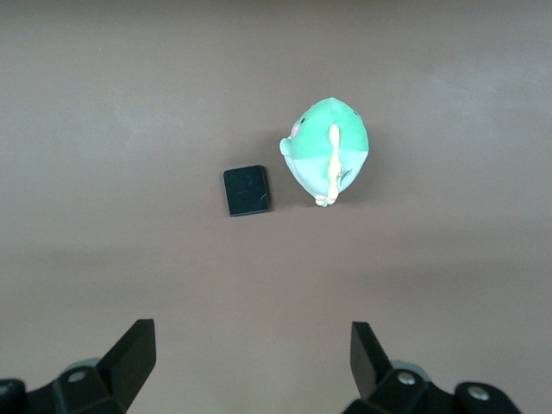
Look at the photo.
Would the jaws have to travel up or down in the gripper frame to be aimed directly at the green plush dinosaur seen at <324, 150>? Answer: up
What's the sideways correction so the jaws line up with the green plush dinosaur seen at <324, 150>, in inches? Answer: right by 2.8 in
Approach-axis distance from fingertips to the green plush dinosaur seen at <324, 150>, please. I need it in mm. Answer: 261 mm
